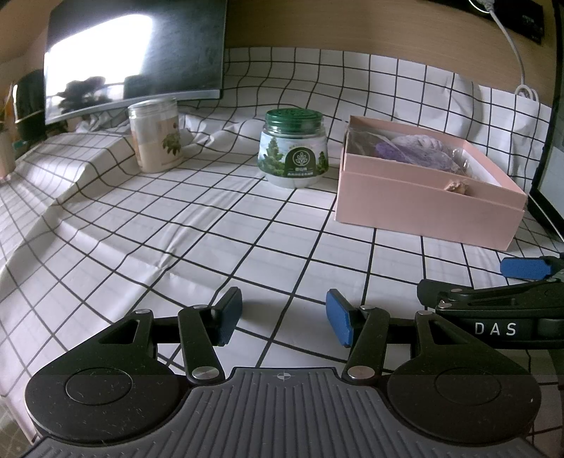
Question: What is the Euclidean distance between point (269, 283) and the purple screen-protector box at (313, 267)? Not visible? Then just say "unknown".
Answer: unknown

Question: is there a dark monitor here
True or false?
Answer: true

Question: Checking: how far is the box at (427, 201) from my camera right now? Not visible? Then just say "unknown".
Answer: Approximately 8.3in.

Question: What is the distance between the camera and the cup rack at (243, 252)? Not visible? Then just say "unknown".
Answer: unknown

